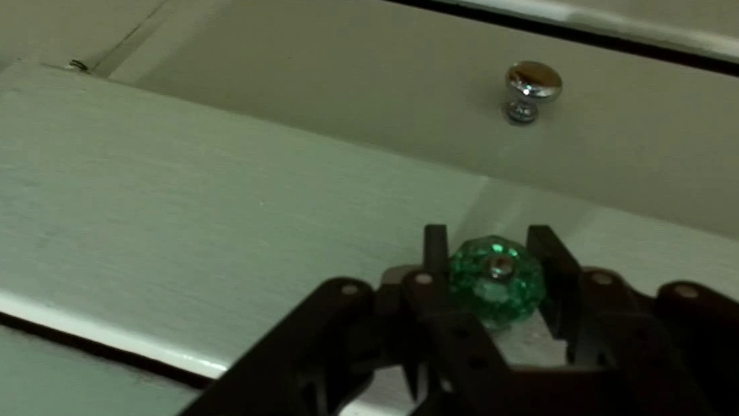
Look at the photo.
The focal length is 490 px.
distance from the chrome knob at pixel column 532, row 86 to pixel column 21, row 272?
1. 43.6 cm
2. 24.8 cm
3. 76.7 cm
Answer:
2
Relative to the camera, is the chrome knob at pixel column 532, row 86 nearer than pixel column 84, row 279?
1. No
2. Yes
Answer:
1
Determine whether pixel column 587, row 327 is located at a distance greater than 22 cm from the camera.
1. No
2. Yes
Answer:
1
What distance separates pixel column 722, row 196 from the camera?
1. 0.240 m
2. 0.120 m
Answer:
1
